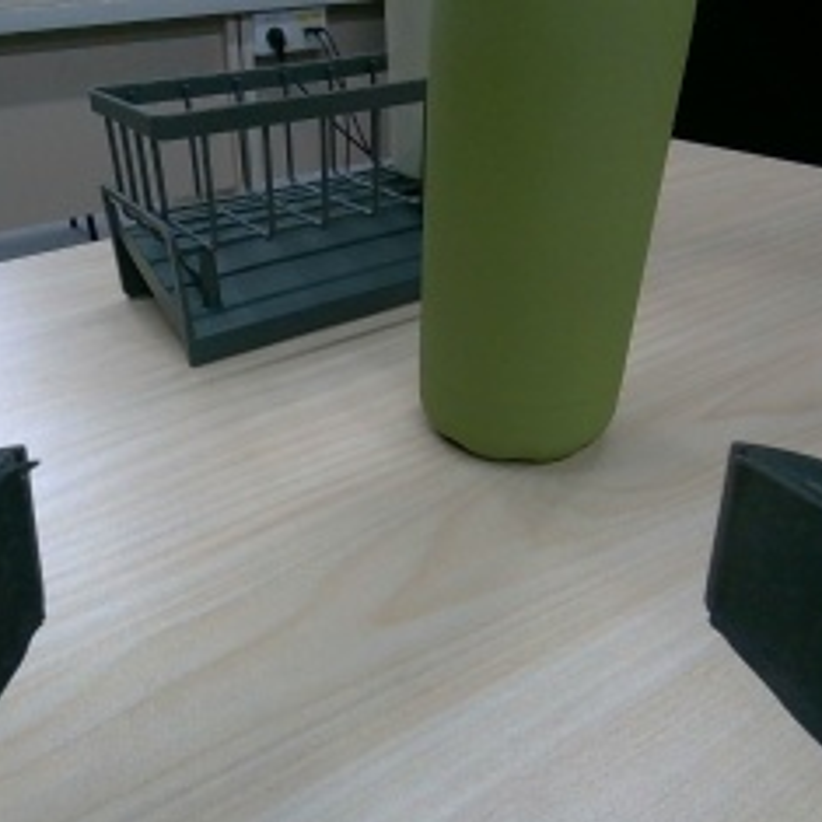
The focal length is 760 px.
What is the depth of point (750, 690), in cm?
17.9
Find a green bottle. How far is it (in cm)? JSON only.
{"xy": [554, 71], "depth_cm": 19.0}
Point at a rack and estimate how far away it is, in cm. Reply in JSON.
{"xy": [274, 253], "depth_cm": 37.3}
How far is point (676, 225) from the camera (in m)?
0.47
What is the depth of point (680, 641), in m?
0.19
